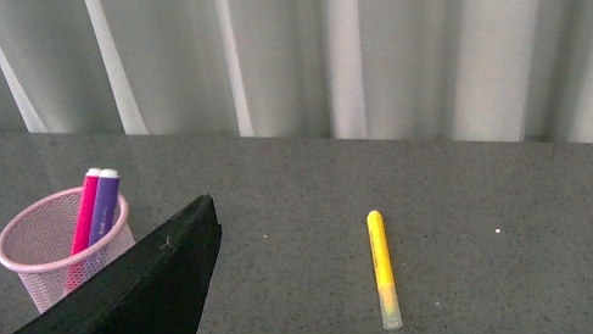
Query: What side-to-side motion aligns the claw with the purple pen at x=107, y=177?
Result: left by 21.9cm
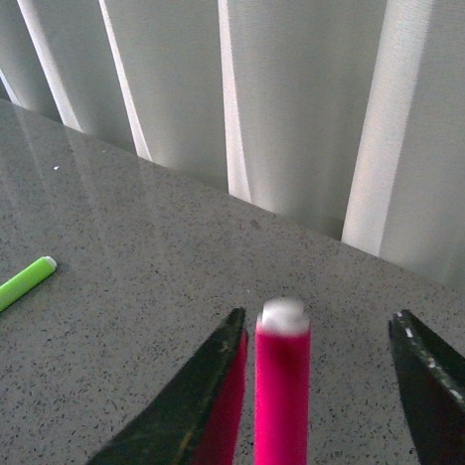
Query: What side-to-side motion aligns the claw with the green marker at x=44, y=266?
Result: left by 20.8cm
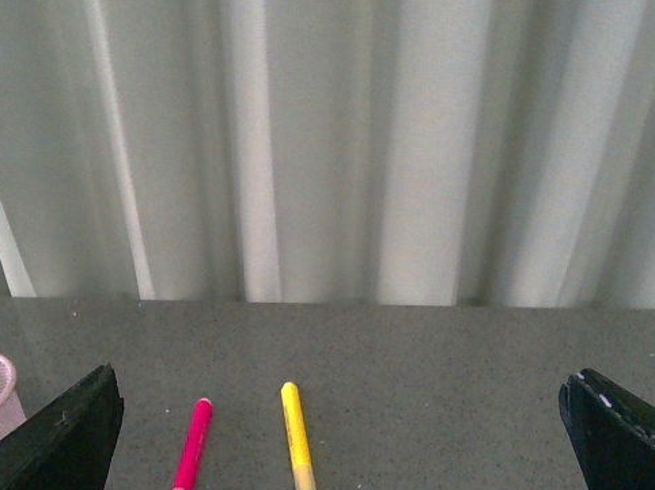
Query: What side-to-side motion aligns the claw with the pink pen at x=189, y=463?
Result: left by 8.8cm
